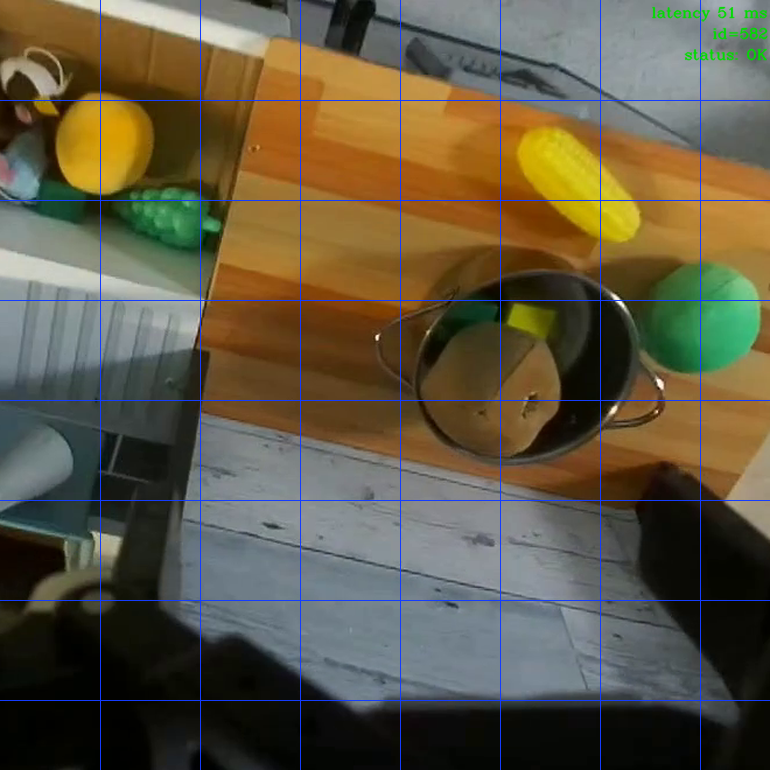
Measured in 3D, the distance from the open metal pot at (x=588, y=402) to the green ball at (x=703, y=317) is 0.08 m.
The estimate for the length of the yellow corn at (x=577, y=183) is 0.09 m.
